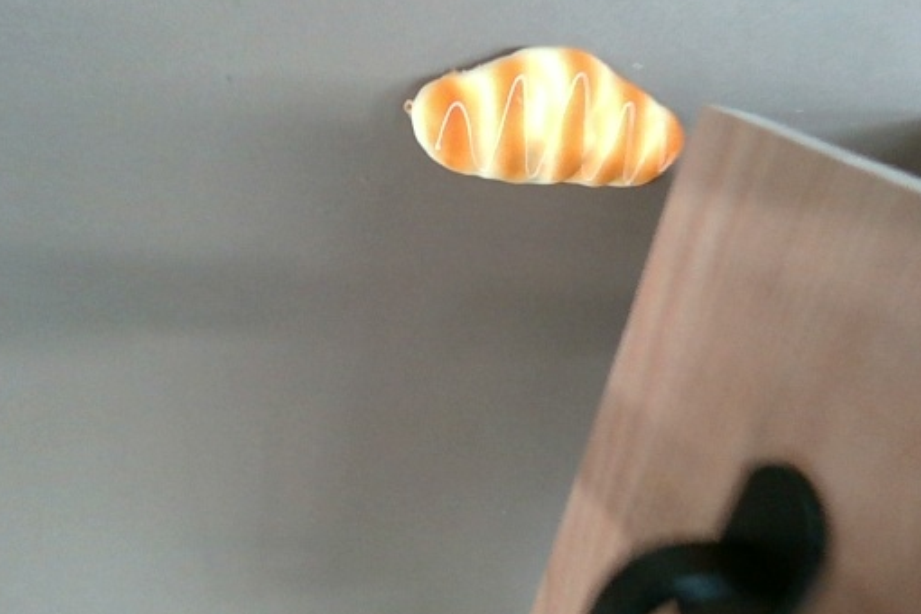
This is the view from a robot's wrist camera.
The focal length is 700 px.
Prompt: Would you say the handle at pixel <735, 566> is left or right of the gripper?
[a] left
[b] right
Response: b

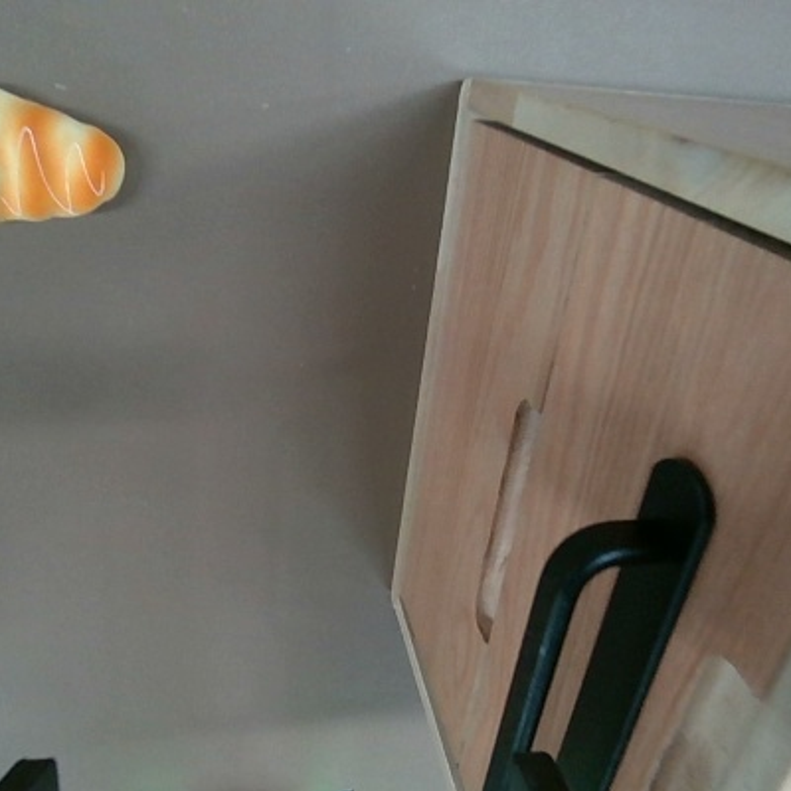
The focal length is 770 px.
Prompt: Would you say the shut top drawer at pixel <651, 477> is left or right of the gripper?
[a] right
[b] left
Response: a

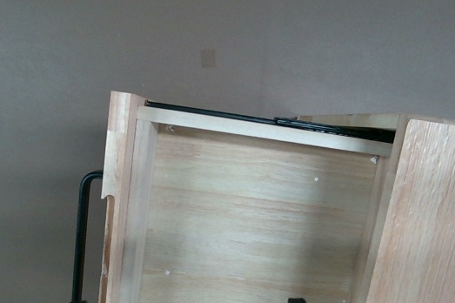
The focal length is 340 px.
Prompt: Would you say the handle at pixel <83, 229> is left or right of the gripper?
[a] left
[b] right
Response: a

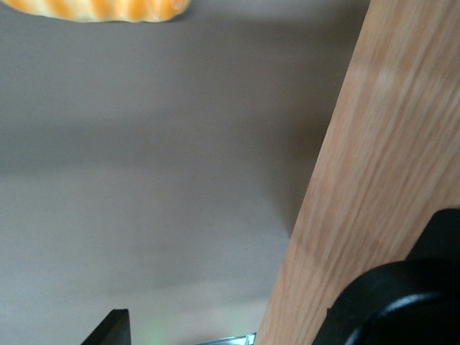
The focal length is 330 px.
Prompt: Would you say the small striped orange bread roll is left or right of the gripper?
[a] right
[b] left
Response: b

